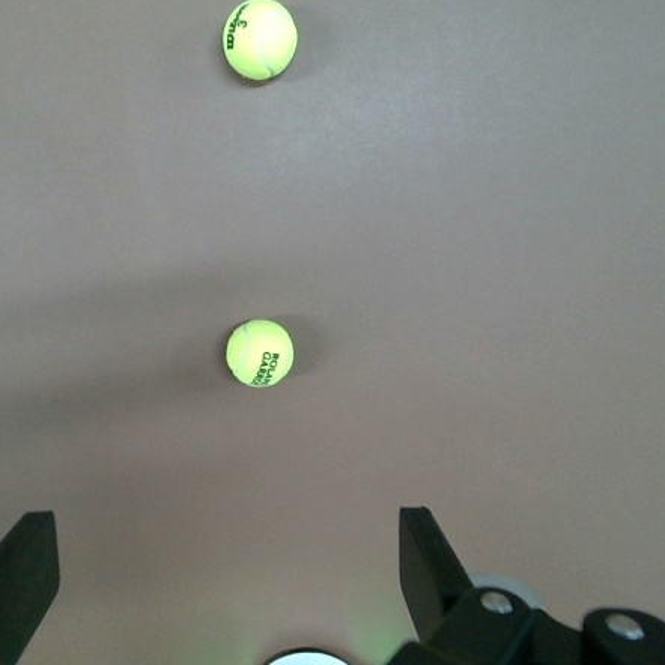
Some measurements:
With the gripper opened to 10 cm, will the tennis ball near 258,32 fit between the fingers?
Yes
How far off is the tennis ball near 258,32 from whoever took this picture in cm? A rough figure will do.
51 cm
